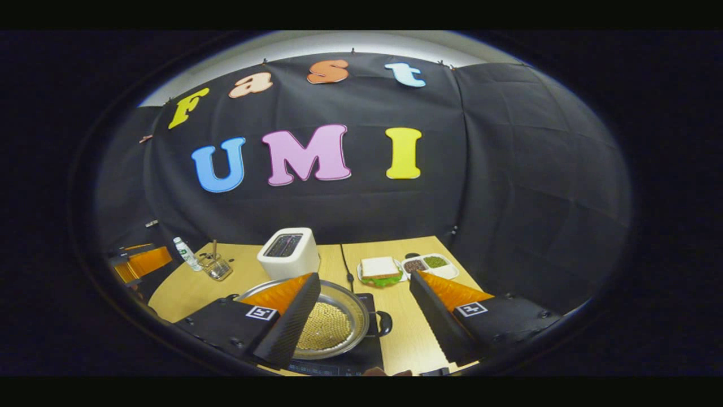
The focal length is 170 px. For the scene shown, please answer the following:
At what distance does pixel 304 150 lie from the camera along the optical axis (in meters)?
0.574

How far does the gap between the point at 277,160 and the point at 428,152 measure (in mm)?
616

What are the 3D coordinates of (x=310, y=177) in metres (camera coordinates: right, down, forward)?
(-0.197, -0.176, 0.627)

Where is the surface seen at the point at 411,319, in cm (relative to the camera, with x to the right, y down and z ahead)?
(11.6, 26.9, 31.4)

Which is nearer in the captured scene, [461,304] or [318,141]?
[461,304]

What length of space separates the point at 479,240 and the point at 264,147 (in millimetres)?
1106

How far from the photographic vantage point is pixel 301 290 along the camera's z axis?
0.107 meters

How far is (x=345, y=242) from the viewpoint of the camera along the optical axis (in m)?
0.779

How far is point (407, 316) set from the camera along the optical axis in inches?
12.77

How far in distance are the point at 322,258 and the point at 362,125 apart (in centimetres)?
57.4

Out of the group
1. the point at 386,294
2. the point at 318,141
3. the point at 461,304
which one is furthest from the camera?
the point at 318,141

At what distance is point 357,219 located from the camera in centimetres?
73.2

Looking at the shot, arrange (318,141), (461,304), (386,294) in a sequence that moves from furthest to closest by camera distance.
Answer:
(318,141), (386,294), (461,304)

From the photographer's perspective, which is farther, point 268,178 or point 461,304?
point 268,178

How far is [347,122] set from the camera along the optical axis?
538 mm

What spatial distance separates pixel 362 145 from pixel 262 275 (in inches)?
25.41

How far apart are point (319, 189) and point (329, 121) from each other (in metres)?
0.309

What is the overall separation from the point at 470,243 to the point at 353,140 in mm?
797

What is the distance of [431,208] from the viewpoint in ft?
2.433

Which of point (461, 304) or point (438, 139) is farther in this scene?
point (438, 139)

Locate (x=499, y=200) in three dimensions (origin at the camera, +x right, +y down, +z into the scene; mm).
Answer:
(615, -83, 563)

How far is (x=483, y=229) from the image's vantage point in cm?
67.3

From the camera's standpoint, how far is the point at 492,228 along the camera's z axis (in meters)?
0.623
